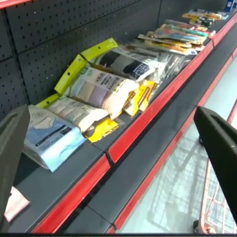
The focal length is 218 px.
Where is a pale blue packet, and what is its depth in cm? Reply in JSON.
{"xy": [51, 137], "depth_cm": 51.4}
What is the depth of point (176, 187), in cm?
103.0
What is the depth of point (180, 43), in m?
0.947
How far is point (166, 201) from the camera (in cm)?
97.8
